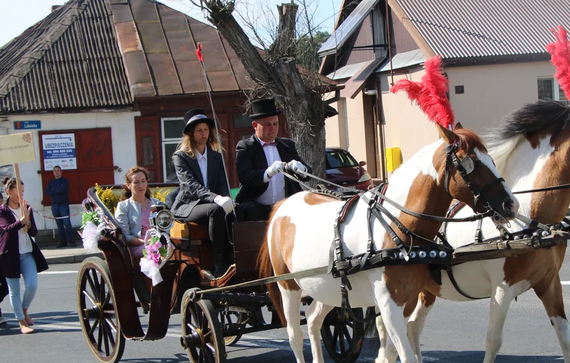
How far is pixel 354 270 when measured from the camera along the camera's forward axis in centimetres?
520

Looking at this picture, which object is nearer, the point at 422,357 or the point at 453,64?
the point at 422,357

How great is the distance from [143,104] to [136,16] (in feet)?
14.0

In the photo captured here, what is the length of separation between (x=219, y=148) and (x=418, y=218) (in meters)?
2.30

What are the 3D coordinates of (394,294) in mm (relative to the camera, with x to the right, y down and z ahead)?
(704, 726, 5103)

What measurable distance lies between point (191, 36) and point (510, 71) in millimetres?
9195

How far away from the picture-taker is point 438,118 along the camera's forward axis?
18.1 feet

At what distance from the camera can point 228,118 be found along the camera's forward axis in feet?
71.7

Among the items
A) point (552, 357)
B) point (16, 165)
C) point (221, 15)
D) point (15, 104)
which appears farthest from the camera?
point (15, 104)

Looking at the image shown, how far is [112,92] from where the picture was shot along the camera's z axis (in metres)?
21.5

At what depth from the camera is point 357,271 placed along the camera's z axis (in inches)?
204

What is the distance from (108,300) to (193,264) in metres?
1.26

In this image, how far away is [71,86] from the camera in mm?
21627

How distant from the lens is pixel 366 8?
82.9 ft

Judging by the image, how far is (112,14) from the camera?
24669mm

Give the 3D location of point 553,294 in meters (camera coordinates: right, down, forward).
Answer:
(1.86, 0.78, 5.51)

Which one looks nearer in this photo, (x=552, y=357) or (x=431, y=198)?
(x=431, y=198)

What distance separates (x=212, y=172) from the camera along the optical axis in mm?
7231

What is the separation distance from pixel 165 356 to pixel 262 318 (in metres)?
1.54

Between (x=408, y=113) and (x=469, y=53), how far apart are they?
320 centimetres

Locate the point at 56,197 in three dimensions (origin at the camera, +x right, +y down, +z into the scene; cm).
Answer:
(-568, 41, 1996)

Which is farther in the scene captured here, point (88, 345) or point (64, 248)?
point (64, 248)

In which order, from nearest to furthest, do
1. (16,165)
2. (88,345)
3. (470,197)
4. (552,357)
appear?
(470,197), (552,357), (88,345), (16,165)
